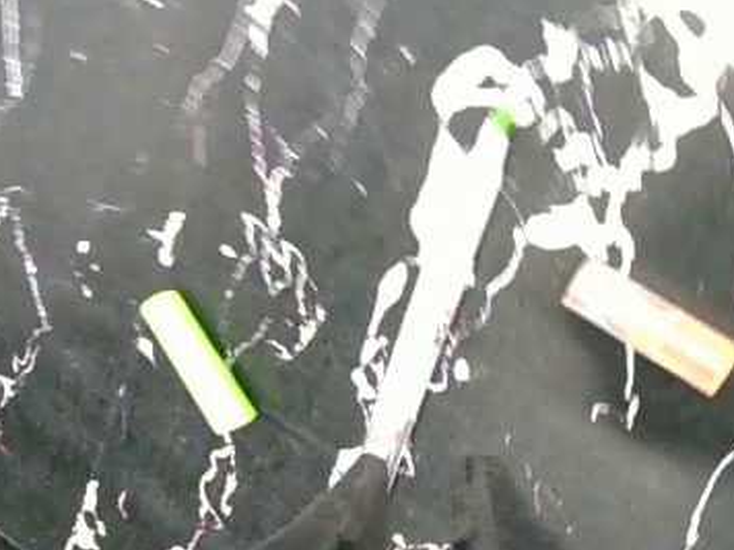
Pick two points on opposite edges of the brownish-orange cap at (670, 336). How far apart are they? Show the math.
Physical size ≈ 4.0 cm
Opposite edges: (574, 278), (731, 373)
Size in pixels = √((731 - 574)² + (373 - 278)²) = 184 px
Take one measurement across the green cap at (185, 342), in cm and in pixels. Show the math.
Physical size ≈ 4.2 cm
Opposite edges: (155, 294), (238, 427)
Size in pixels = √((238 - 155)² + (427 - 294)²) = 157 px
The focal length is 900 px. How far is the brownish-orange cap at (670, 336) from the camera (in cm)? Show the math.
Depth = focal length × physical size / size in pixels = 900 × 4.0 / 184 = 19.6 cm
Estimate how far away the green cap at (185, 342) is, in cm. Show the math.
Depth = focal length × physical size / size in pixels = 900 × 4.2 / 157 = 24.1 cm
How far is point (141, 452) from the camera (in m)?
0.27
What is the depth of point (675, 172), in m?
0.19
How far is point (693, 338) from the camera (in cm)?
19.5
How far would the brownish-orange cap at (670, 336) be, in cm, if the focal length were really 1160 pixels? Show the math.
Depth = focal length × physical size / size in pixels = 1160 × 4.0 / 184 = 25.2 cm
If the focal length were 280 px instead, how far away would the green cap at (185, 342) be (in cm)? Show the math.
Depth = focal length × physical size / size in pixels = 280 × 4.2 / 157 = 7.5 cm
